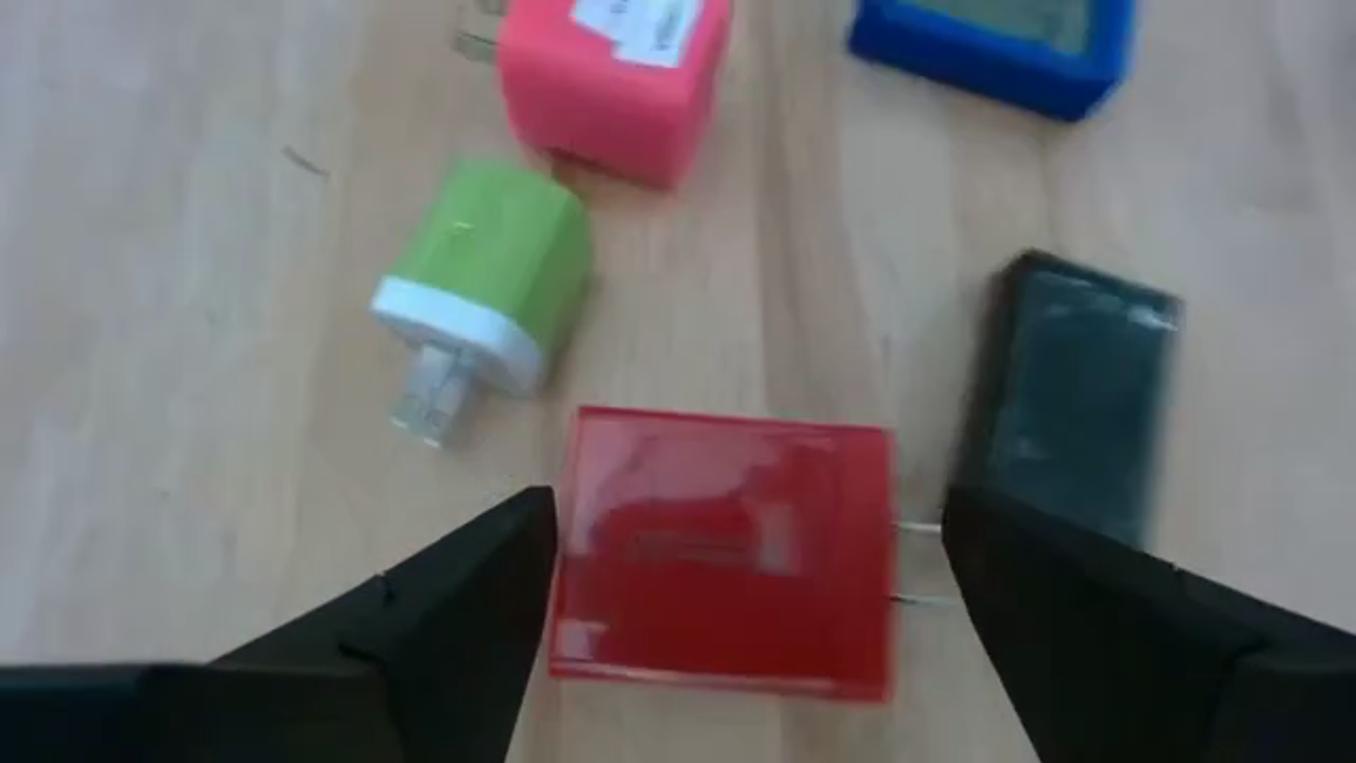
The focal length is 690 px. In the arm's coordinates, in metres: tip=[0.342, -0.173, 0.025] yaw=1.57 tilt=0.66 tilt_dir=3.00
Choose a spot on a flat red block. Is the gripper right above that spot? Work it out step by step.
Flat red block: pixel (725, 554)
Going straight down, the gripper lands at: (738, 514)
Gap right in the picture: about -0.002 m
Gap up in the picture: about -0.007 m
Picture right, in the arm's axes = (cos(yaw), sin(yaw)) = (cos(1.57), sin(1.57)) = (0.001, 1.000)
Picture up, in the arm's axes = (-sin(yaw), cos(yaw)) = (-1.000, 0.001)
Move = gap right * picture right + gap up * picture up = -0.002 * (0.001, 1.000) + (-0.007) * (-1.000, 0.001) = (0.007, -0.002) m
Goal = tip + move = (0.342, -0.173) + (0.007, -0.002) = (0.349, -0.175) m
Length of the move = sqrt(0.007^2 + (-0.002)^2) = 0.007 m
Lined up (within 0.02 m)? 0.007 < 0.02, so yes
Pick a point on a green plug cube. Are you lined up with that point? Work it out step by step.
Green plug cube: pixel (484, 270)
Going straight down, the gripper lands at: (738, 514)
Gap right in the picture: about -0.045 m
Gap up in the picture: about 0.043 m
Picture right, in the arm's axes = (cos(yaw), sin(yaw)) = (cos(1.57), sin(1.57)) = (0.001, 1.000)
Picture up, in the arm's axes = (-sin(yaw), cos(yaw)) = (-1.000, 0.001)
Move = gap right * picture right + gap up * picture up = -0.045 * (0.001, 1.000) + 0.043 * (-1.000, 0.001) = (-0.043, -0.045) m
Goal = tip + move = (0.342, -0.173) + (-0.043, -0.045) = (0.299, -0.218) m
Length of the move = sqrt((-0.043)^2 + (-0.045)^2) = 0.062 m
Lined up (within 0.02 m)? 0.062 >= 0.02, so no
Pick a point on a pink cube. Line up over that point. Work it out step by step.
Pink cube: pixel (615, 77)
Going straight down, the gripper lands at: (738, 514)
Gap right in the picture: about -0.023 m
Gap up in the picture: about 0.080 m
Picture right, in the arm's axes = (cos(yaw), sin(yaw)) = (cos(1.57), sin(1.57)) = (0.001, 1.000)
Picture up, in the arm's axes = (-sin(yaw), cos(yaw)) = (-1.000, 0.001)
Move = gap right * picture right + gap up * picture up = -0.023 * (0.001, 1.000) + 0.080 * (-1.000, 0.001) = (-0.080, -0.023) m
Goal = tip + move = (0.342, -0.173) + (-0.080, -0.023) = (0.262, -0.196) m
Length of the move = sqrt((-0.080)^2 + (-0.023)^2) = 0.083 m
Lined up to begin with (within 0.02 m)? 0.083 >= 0.02, so no
